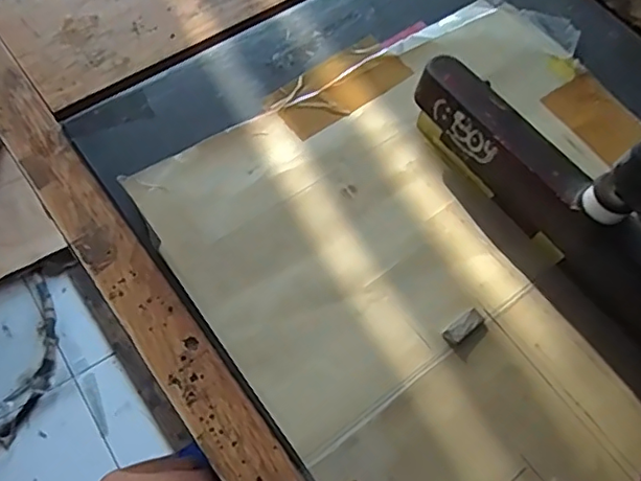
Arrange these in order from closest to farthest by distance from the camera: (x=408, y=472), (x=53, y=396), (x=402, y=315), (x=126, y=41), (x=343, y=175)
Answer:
1. (x=408, y=472)
2. (x=402, y=315)
3. (x=343, y=175)
4. (x=126, y=41)
5. (x=53, y=396)

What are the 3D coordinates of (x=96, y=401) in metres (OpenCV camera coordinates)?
(-0.439, 0.315, 1.129)

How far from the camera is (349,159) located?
381mm

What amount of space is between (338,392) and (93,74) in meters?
0.272

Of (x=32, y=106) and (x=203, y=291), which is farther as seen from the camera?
(x=32, y=106)

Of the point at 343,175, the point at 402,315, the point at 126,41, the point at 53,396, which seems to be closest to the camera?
the point at 402,315

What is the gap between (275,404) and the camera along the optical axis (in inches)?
12.33

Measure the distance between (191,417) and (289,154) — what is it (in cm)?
17.1

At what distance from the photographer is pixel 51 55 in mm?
401

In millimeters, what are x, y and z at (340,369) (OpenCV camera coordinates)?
(11, 71, 322)

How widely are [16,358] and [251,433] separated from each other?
1015 millimetres

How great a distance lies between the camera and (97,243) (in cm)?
34.5

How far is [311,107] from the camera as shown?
39.7 cm

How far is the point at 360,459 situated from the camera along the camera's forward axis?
0.305 m

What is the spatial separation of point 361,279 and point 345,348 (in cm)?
4.4

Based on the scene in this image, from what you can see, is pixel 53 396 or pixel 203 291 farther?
pixel 53 396

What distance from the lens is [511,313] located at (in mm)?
347

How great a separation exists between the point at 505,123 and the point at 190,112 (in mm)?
197

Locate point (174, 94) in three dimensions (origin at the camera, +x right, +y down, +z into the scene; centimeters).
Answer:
(-9.9, -9.9, 39.3)

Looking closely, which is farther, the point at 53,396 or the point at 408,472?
the point at 53,396

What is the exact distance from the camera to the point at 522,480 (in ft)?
1.012

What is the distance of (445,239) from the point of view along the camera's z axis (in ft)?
1.194

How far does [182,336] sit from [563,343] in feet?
0.713
